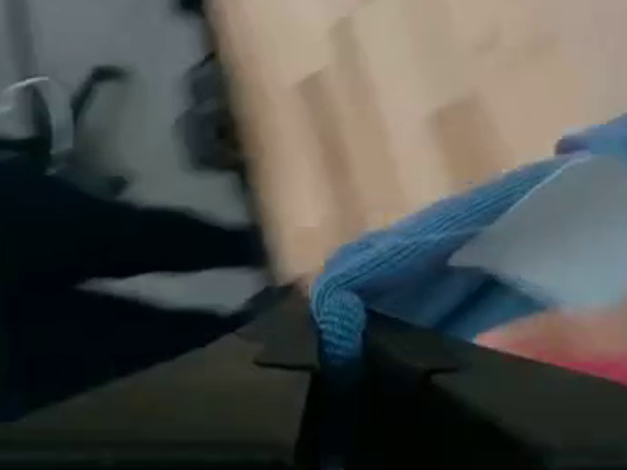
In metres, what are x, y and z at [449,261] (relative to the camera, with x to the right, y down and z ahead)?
(0.025, 0.005, 0.114)

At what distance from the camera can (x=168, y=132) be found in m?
1.734

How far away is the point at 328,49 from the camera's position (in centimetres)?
45.1

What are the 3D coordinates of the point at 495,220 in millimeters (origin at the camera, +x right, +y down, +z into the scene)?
(34, -3, 115)

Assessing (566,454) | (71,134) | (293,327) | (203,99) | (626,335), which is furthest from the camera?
(71,134)

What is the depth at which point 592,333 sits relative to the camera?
13.34 inches

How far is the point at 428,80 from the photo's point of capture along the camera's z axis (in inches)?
15.88

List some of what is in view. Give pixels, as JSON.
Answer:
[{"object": "blue cloth", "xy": [562, 212]}]

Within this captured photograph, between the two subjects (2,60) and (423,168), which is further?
(2,60)

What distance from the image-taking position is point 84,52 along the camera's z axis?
2.006 metres

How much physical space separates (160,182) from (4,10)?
1269 millimetres

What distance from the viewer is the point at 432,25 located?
404mm

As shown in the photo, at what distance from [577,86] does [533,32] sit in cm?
4.4

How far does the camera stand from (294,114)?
0.464 meters

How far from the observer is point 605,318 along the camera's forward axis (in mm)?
336

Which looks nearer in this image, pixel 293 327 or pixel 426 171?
pixel 293 327

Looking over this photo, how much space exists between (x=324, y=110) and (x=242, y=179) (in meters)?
0.090

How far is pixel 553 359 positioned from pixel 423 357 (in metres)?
0.309
